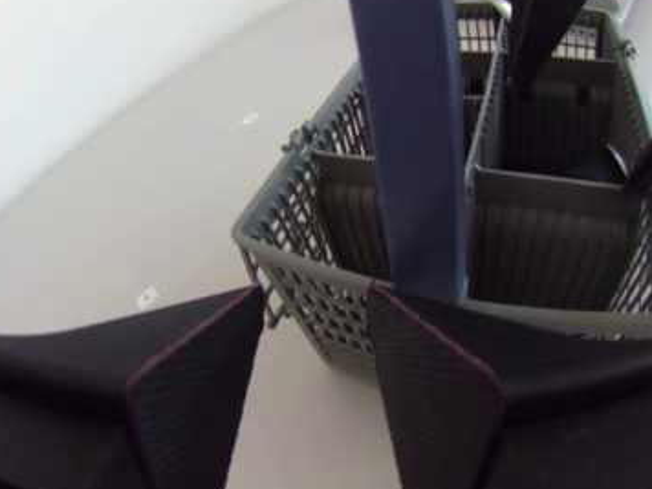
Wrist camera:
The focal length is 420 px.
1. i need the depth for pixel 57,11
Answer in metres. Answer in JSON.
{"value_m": 0.43}
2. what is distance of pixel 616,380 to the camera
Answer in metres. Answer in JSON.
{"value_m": 0.04}
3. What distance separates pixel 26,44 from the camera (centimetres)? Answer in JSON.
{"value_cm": 42}
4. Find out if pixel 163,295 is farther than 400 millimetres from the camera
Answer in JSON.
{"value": false}
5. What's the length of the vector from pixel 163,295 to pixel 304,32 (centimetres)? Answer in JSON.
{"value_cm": 47}
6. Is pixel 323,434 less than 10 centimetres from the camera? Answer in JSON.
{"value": false}
